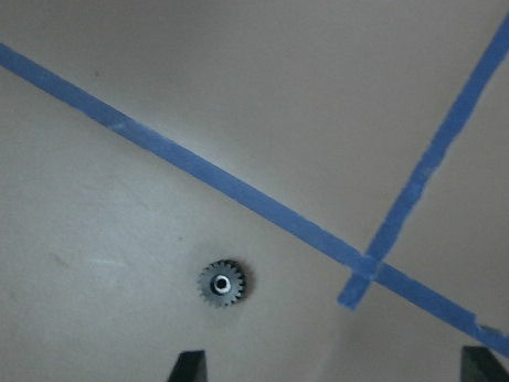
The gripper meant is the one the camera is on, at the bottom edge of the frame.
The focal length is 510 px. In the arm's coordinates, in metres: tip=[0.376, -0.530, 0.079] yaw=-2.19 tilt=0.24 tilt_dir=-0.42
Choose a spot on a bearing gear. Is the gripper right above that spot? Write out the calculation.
Bearing gear: at (221, 282)
Where the gripper would land: (328, 327)
Error right in the image ≈ -0.050 m
Error up in the image ≈ 0.022 m
Image right, in the arm's axes = (cos(yaw), sin(yaw)) = (cos(-2.19), sin(-2.19)) = (-0.580, -0.814)
Image up, in the arm's axes = (-sin(yaw), cos(yaw)) = (0.814, -0.580)
Move = error right * image right + error up * image up = -0.050 * (-0.580, -0.814) + 0.022 * (0.814, -0.580) = (0.047, 0.028) m
Goal = tip + move = (0.376, -0.530) + (0.047, 0.028) = (0.423, -0.502) m
Distance to move = sqrt(0.047^2 + 0.028^2) = 0.055 m
Lined up (within 0.02 m)? 0.055 >= 0.02, so no
